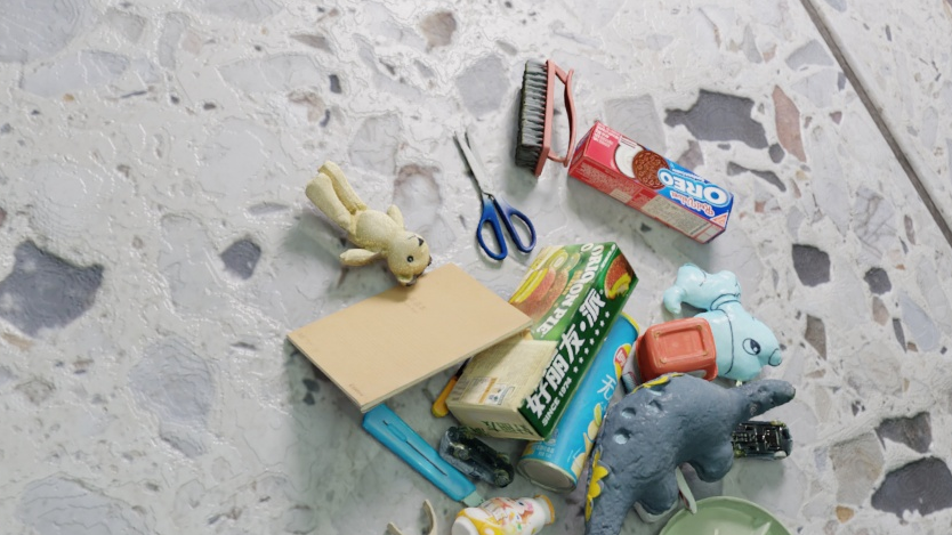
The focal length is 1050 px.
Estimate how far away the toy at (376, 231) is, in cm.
112.7
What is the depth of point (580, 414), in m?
1.136
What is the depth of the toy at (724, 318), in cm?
129.9
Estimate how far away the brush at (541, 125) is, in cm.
127.0
